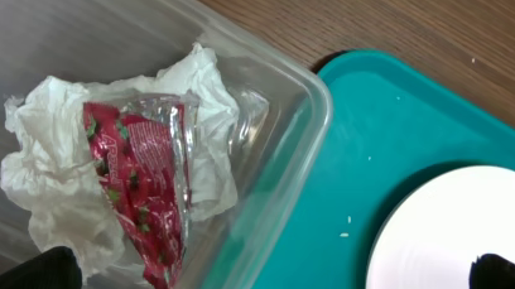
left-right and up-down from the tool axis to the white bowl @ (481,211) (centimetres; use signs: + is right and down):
(17.0, 14.1)
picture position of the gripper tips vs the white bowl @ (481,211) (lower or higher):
lower
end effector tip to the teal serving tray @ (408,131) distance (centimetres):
25.8
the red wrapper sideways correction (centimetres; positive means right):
-7.7
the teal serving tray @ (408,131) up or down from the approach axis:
down
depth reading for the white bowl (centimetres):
33.8
